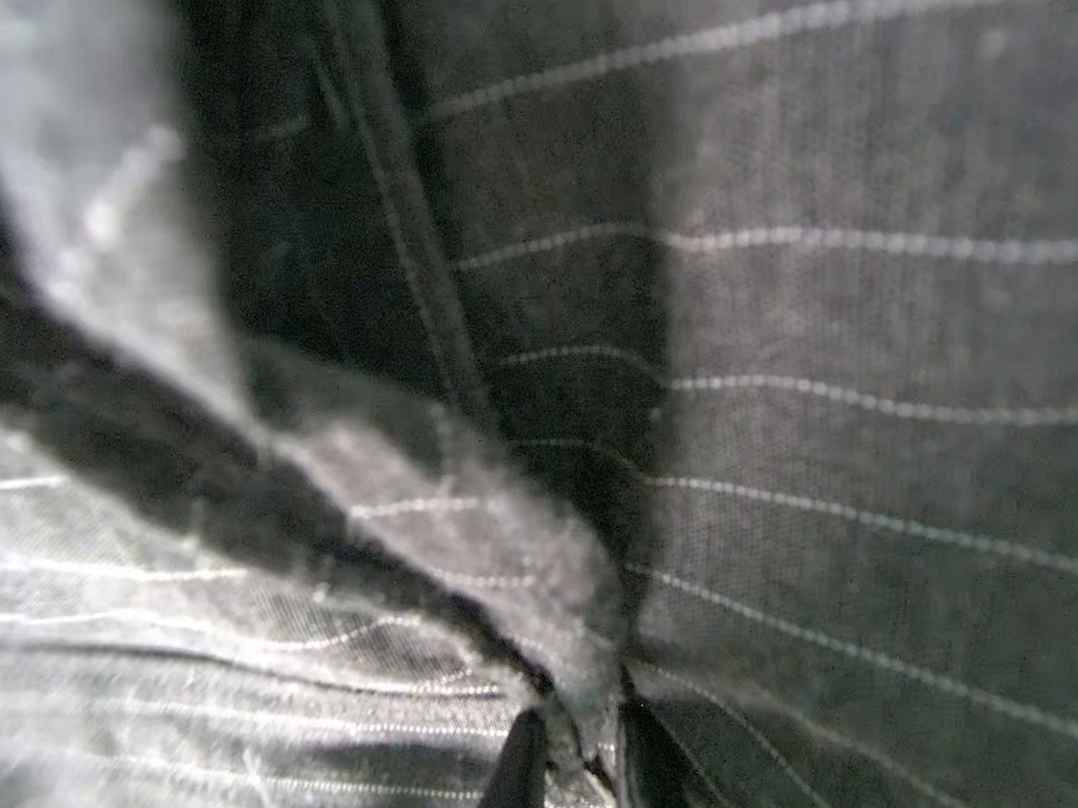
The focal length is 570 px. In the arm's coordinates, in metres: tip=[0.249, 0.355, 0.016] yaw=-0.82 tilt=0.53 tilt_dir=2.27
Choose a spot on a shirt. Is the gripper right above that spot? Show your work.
Shirt: pixel (978, 355)
Spot straight below the gripper: (569, 741)
Gap right in the image ≈ 0.039 m
Gap up in the image ≈ 0.069 m
Image right, in the arm's axes = (cos(yaw), sin(yaw)) = (cos(-0.82), sin(-0.82)) = (0.682, -0.731)
Image up, in the arm's axes = (-sin(yaw), cos(yaw)) = (0.731, 0.682)
Move = gap right × image right + gap up × image up = 0.039 × (0.682, -0.731) + 0.069 × (0.731, 0.682) = (0.077, 0.019) m
Goal = tip + move = (0.249, 0.355) + (0.077, 0.019) = (0.326, 0.374) m
Distance to move = √(0.077² + 0.019²) = 0.079 m
Lined up (within 0.02 m)? 0.079 ≥ 0.02, so no
